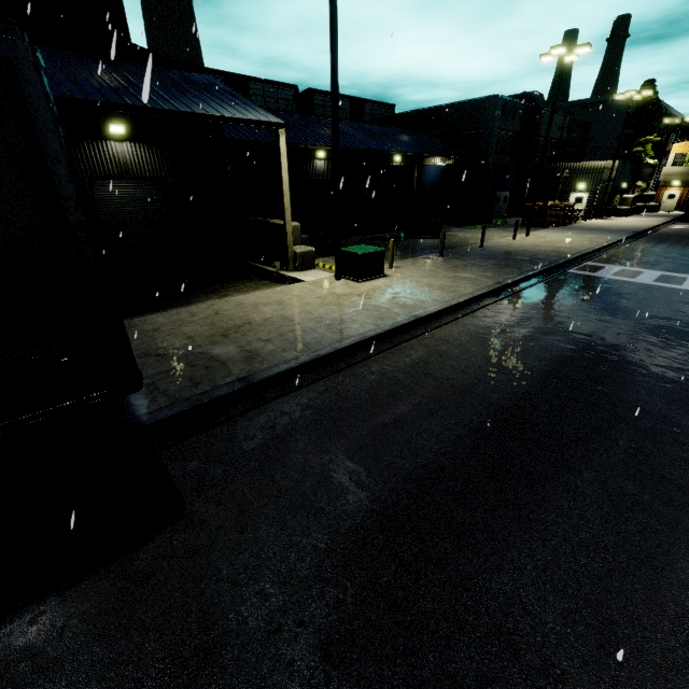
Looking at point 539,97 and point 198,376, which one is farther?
point 539,97

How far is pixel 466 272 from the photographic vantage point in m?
14.0

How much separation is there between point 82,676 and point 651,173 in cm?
5820

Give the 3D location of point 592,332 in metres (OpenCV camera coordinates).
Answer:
(6.52, -0.33, 9.05)

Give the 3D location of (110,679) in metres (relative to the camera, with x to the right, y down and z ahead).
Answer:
(-1.89, 2.70, 2.78)

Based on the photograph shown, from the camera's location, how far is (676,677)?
2.75 metres

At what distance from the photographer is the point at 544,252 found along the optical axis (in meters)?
17.8

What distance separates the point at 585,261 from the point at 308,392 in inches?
661

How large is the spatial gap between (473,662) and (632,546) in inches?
90.2

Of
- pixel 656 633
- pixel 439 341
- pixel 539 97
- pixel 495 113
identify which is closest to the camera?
pixel 656 633

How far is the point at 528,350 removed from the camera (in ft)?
26.6

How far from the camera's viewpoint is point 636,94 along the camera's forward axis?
28172mm

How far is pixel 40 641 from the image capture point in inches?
119

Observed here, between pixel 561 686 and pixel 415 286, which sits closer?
pixel 561 686

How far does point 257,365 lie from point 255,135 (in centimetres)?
1743

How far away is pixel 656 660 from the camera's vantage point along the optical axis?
9.36 feet

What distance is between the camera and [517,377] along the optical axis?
700 centimetres

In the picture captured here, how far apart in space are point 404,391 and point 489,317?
5.04 m

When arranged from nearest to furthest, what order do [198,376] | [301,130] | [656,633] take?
[656,633], [198,376], [301,130]

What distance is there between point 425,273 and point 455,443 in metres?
9.81

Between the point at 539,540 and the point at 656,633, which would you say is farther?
the point at 539,540

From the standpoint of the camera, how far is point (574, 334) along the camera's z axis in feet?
29.3

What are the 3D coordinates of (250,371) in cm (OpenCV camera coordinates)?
(-185, 54, 678)
